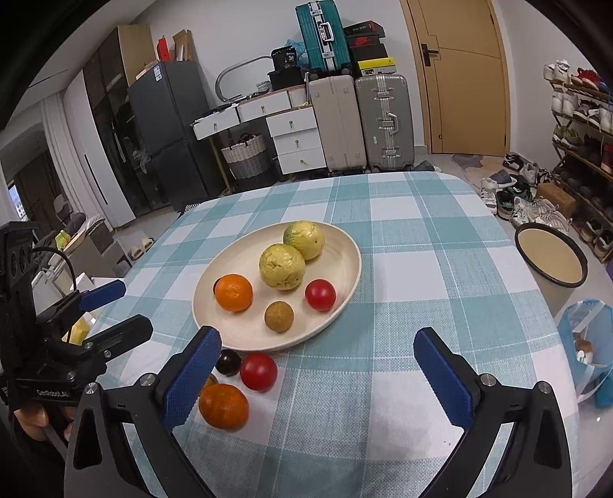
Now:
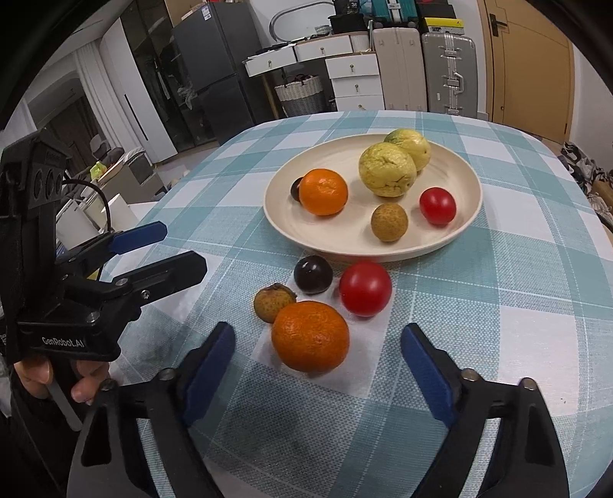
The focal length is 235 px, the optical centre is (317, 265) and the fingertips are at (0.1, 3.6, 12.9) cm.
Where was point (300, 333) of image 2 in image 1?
[212, 406]
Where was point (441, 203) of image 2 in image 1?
[321, 294]
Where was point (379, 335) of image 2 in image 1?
[273, 402]
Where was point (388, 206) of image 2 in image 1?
[274, 306]
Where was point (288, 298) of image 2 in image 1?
[209, 381]
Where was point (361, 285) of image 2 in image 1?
[252, 371]
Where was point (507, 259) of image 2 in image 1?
[387, 328]
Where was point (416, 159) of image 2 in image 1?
[307, 251]
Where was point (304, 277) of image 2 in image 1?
[220, 365]
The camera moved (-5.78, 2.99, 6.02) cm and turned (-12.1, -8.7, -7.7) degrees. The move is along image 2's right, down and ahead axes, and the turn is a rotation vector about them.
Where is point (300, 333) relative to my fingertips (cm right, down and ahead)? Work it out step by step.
In image 1: (212, 406)
Lens distortion: too large to triangulate
Depth ~ 10.4 cm
Right of the camera = (x - centre x) * depth / focal length = (300 - 317) * 10.4 / 235 = -0.8 cm
Down from the camera = (y - centre y) * depth / focal length = (333 - 265) * 10.4 / 235 = 3.0 cm
From the fingertips = (right, down, depth) - fingertips = (-0.8, 3.0, 10.4) - (0.1, 3.6, 12.9) = (-0.9, -0.6, -2.5) cm
Between the fingers? maybe
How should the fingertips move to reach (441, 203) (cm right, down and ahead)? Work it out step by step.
In image 1: (321, 294)
Lens distortion: too large to triangulate
Depth ~ 15.0 cm
Right of the camera ~ 9.1 cm
Down from the camera ~ -4.5 cm
From the fingertips = (right, down, depth) - fingertips = (9.1, -4.5, 15.0) - (0.1, 3.6, 12.9) = (9.0, -8.1, 2.1) cm
Between the fingers? no
